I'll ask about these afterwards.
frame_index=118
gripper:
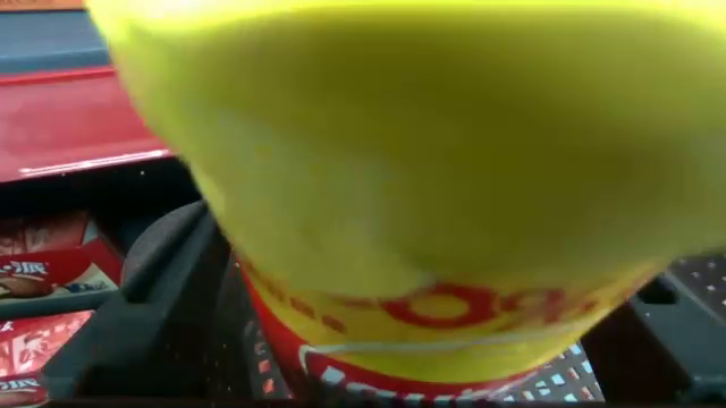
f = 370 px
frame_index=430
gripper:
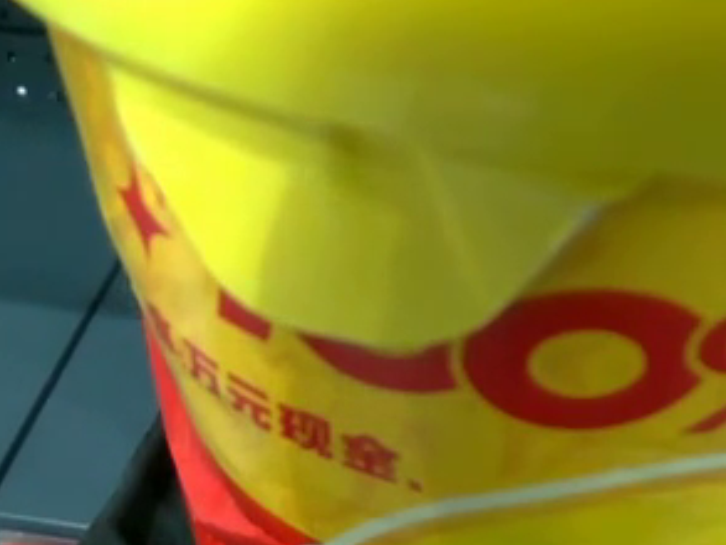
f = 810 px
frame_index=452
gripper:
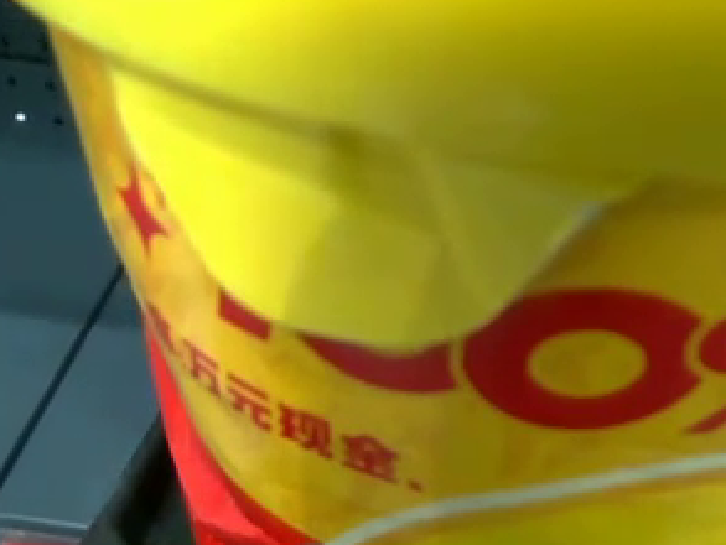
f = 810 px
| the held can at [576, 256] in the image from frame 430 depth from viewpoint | 1.6 in |
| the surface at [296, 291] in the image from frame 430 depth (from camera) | 1.8 in |
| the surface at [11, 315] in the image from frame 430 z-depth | 14.6 in |
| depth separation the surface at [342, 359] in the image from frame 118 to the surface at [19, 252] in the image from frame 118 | 13.9 in |
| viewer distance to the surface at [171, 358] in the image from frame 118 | 2.8 in |
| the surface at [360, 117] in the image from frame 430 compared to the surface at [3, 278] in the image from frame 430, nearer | the surface at [360, 117] in the image from frame 430 |
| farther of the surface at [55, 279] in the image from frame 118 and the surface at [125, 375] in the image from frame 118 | the surface at [55, 279] in the image from frame 118 |
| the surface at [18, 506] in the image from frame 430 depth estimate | 11.8 in |
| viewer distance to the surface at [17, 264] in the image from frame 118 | 17.1 in |
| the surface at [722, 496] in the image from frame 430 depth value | 2.0 in |
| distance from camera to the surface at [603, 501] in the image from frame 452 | 2.0 in |
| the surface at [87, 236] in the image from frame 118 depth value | 17.4 in |
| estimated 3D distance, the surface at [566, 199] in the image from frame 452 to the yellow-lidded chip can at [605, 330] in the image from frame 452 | 0.3 in |
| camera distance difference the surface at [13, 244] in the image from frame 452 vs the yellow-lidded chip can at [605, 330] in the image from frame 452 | 15.1 in |
